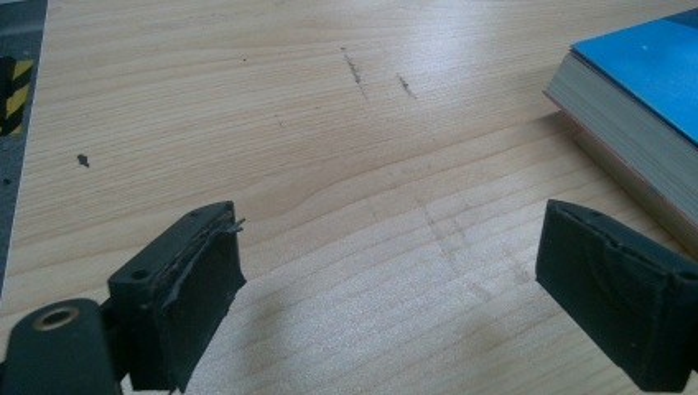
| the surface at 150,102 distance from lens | 16.8 centimetres |
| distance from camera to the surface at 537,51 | 19.2 centimetres |
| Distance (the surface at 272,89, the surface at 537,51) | 14.3 centimetres |
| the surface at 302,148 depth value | 15.3 centimetres |
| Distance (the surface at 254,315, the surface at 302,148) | 7.1 centimetres |
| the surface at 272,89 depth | 17.3 centimetres |
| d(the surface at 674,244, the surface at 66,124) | 25.5 centimetres |
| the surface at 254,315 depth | 11.6 centimetres |
